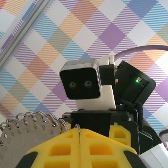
Where along the depth axis is the checked wall located at (73, 35), counting from the camera? 25.5 inches
i need the depth for point (78, 155) 2.4 inches
Am I right that point (96, 11) is closer to the camera than point (57, 94), or not? yep
What's the camera's distance to point (128, 83)? 8.8 inches
How far into the scene is point (110, 117), counting from the camera? 6.3 inches
How far is point (17, 22) from me, looking through this camera? 23.8 inches
